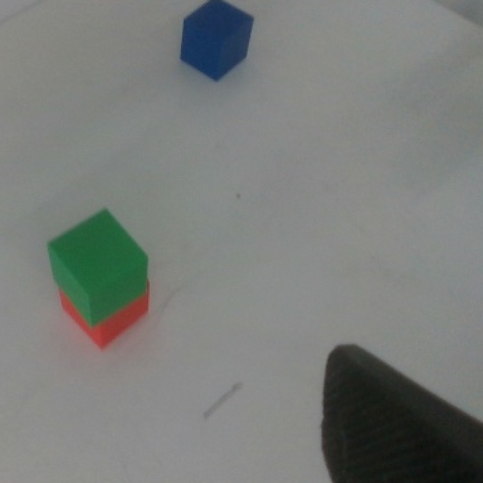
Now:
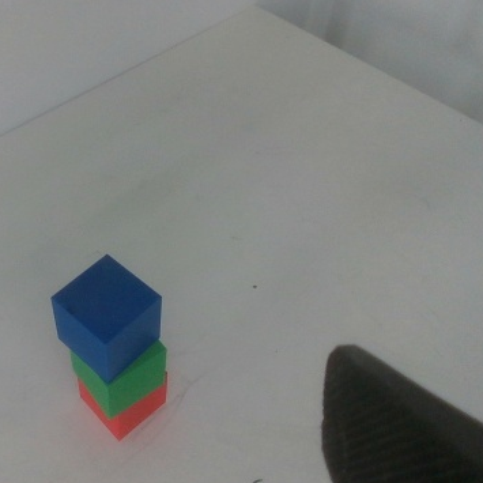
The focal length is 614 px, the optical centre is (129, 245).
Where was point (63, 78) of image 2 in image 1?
out of view
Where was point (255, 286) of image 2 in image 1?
[239, 195]
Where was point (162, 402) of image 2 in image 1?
[144, 311]
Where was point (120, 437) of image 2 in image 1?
[102, 346]
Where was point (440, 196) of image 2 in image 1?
[430, 101]
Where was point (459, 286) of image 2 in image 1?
[445, 192]
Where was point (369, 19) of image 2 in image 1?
out of view
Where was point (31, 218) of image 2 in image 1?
[7, 128]
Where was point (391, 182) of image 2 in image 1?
[381, 87]
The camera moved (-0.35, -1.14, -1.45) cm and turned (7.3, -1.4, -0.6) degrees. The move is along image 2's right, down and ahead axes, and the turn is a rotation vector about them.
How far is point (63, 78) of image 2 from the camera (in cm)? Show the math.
In image 1: out of view, so can't triangulate
Depth ≈ 72.2 cm
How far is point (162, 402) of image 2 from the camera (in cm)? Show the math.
In image 1: (144, 311)
Lens distortion: small
Without the rotation = (144, 311) rotated by (-7.3, 1.4, 0.6) degrees = (158, 392)
Disparity in y = 392 - 402 = -10 px
Pixels from centre = 392 - 245 = 147 px
Depth = (focal length × move down - pixels from centre × move ahead) / disparity = (614 × (-1.14) - 147 × (-1.45)) / (-10) = (-699.96 - (-213.15)) / (-10) = -486.81 / (-10) = 48.7 cm
